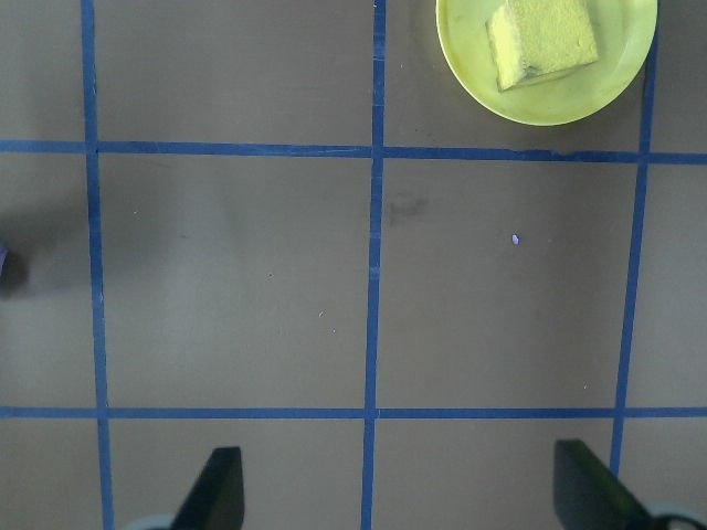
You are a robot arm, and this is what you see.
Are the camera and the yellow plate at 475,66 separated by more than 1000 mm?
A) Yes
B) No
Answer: B
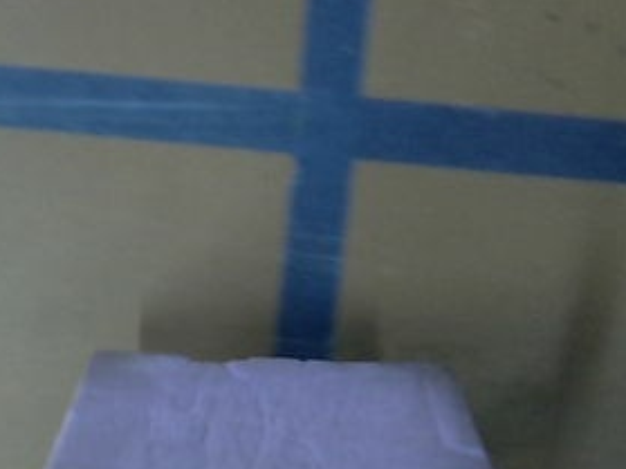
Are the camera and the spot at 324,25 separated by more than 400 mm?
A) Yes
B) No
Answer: B
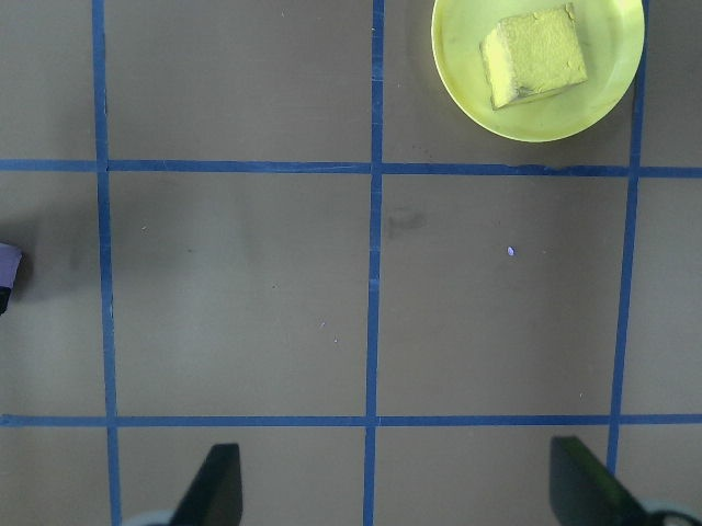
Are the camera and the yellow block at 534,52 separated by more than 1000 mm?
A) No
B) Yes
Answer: A
